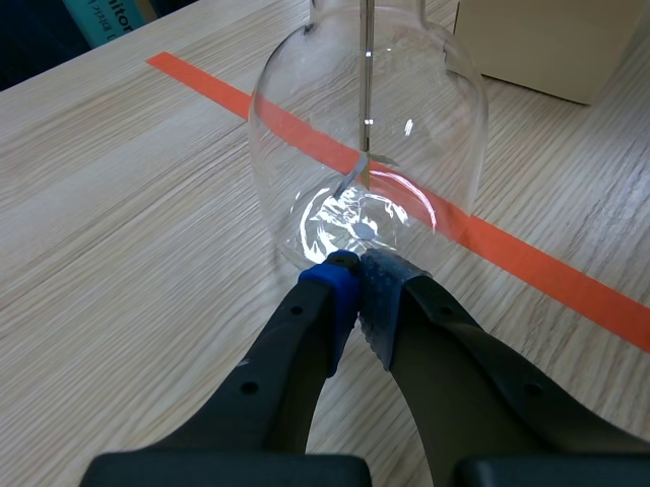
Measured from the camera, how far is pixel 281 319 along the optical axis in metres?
0.09

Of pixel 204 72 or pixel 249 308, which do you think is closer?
pixel 249 308

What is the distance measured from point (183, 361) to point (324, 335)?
9.4 centimetres

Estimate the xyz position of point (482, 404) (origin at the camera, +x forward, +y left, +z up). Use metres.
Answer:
(0.070, -0.027, -0.027)

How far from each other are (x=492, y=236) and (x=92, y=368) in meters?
0.19

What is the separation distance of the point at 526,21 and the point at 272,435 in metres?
0.26

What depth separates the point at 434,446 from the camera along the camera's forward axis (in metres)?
0.09

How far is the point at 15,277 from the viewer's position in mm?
200

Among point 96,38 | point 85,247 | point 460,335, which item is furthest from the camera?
point 96,38

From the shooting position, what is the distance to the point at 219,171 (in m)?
0.23

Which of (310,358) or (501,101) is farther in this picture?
(501,101)

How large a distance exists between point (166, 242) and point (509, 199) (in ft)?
0.58

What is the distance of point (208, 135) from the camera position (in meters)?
0.25

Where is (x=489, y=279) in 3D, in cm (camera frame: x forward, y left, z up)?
(17.6, -7.1, -1.2)

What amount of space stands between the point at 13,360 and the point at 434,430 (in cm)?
18.2

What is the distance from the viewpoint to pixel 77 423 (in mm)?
155

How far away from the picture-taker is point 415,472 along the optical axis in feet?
0.44

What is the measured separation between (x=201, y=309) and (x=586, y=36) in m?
0.25

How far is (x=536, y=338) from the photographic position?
158 mm

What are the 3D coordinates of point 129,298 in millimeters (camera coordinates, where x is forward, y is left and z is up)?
(187, 94, -22)

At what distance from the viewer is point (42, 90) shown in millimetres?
306

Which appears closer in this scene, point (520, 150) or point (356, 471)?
point (356, 471)

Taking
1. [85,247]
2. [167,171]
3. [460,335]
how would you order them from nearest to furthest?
[460,335] < [85,247] < [167,171]
